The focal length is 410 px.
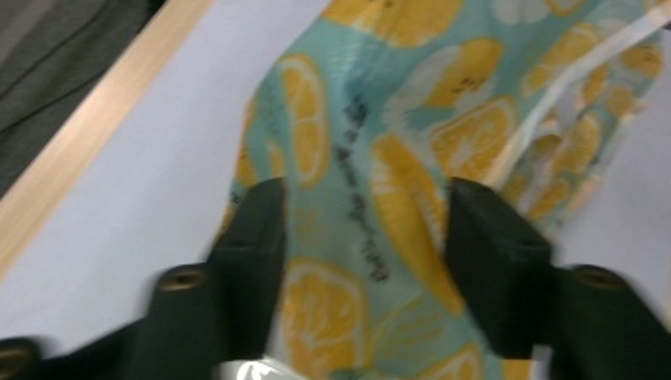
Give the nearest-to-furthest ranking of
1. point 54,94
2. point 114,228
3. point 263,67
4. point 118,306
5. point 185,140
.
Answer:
1. point 118,306
2. point 114,228
3. point 185,140
4. point 263,67
5. point 54,94

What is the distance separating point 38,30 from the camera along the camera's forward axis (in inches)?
50.92

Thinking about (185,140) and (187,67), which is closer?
(185,140)

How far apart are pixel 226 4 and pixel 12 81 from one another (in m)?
1.17

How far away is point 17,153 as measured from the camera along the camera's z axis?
3.693 feet

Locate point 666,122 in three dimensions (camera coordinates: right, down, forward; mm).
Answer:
(308, -63, 378)

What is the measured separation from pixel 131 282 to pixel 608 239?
0.40 meters

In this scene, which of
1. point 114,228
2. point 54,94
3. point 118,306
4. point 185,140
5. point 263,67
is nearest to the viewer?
point 118,306

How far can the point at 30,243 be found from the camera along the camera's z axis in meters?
0.35

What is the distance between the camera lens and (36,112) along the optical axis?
117.6 centimetres

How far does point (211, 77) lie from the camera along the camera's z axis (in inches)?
16.38

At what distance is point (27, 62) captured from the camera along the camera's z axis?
124.6cm

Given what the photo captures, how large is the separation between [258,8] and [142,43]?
0.450 ft

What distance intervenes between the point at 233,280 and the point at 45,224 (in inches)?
14.69

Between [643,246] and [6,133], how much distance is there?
1476mm

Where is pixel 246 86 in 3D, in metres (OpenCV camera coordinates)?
(-0.090, -0.106, 0.409)

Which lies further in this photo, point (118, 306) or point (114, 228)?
point (114, 228)

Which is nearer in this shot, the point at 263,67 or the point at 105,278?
the point at 105,278

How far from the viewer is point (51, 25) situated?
4.271 ft

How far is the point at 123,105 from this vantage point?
1.358ft

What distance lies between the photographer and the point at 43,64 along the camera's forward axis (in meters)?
1.24

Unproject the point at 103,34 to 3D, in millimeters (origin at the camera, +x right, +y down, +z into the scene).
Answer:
(-755, -507, 1288)

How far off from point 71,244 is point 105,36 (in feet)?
3.94
